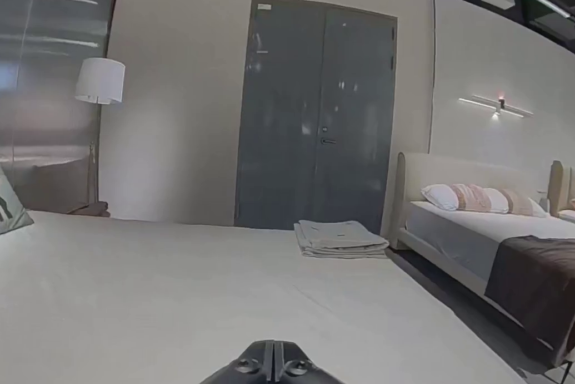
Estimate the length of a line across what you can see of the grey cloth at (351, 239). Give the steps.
Physical span ≈ 31.5 cm
Endpoints: (297, 239), (385, 240)
Span in pixels = √((385 - 297)² + (240 - 239)²) = 88 px
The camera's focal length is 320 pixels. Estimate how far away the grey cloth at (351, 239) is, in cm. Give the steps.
Distance from the camera = focal length × physical span / span in pixels = 320 × 31.5 / 88 = 114.5 cm
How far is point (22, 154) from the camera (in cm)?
158.3
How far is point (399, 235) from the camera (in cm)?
283.8
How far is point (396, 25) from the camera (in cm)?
271.0
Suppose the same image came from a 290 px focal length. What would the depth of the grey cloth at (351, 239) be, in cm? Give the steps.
Distance from the camera = focal length × physical span / span in pixels = 290 × 31.5 / 88 = 103.8 cm
